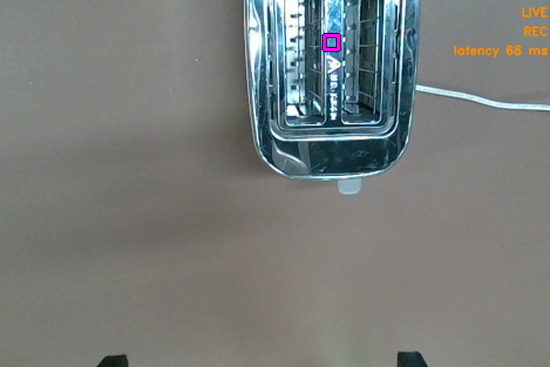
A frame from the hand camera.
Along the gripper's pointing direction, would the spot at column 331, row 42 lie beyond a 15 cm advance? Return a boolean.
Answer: True
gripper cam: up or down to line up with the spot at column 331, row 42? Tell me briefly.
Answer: Should be up.
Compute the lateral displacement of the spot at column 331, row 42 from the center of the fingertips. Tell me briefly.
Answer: Around 4.6 cm to the right.
